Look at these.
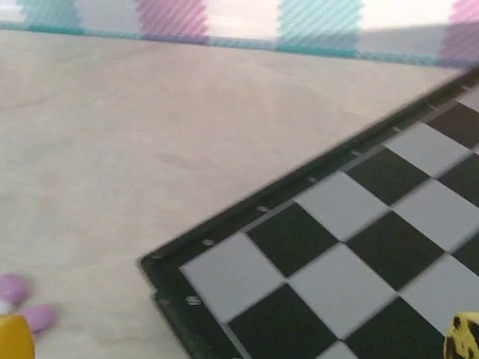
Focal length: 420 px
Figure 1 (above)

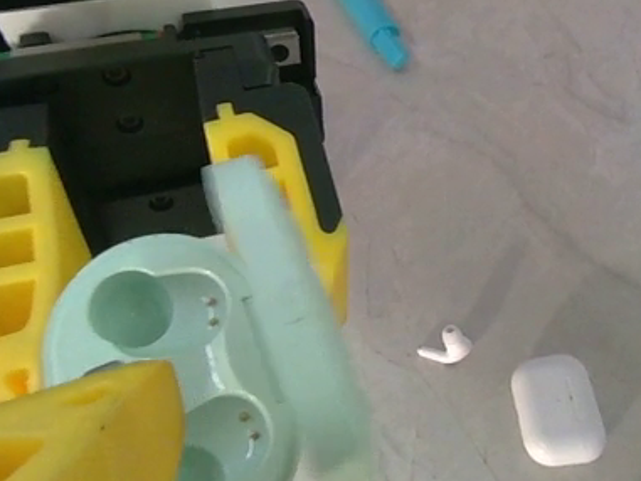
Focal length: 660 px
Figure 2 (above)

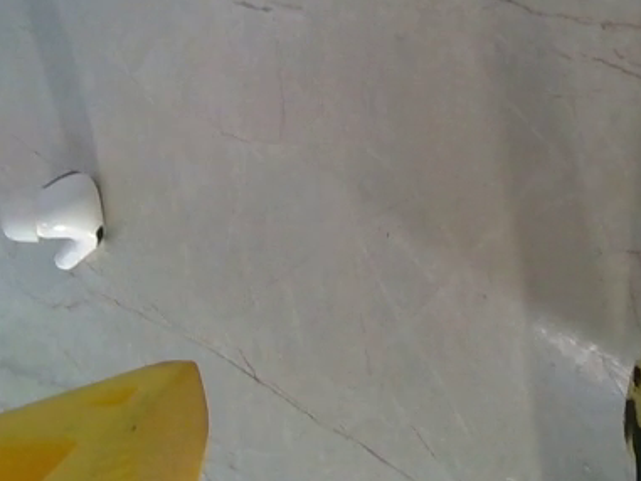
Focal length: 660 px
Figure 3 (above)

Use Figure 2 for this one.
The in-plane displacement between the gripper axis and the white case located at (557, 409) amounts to 3.2in to the right and 8.5in down.
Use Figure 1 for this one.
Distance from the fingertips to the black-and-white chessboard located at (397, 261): 6.2in.
